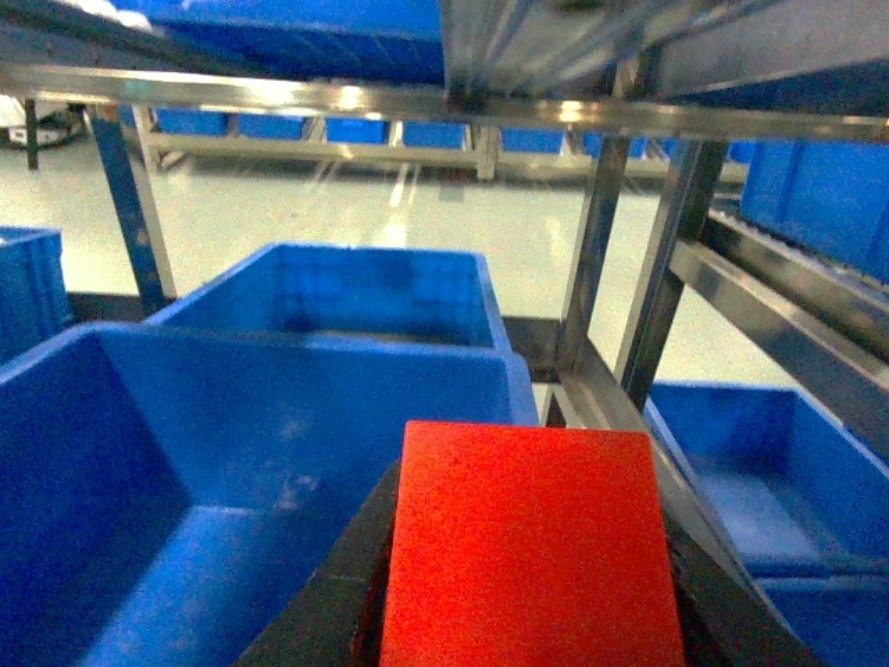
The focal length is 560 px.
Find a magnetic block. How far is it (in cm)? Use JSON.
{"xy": [528, 549], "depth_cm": 6.8}
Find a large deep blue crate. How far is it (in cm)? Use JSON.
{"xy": [167, 474], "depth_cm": 49.2}
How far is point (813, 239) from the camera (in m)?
0.714
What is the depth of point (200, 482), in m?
0.495
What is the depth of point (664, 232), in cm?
77.5
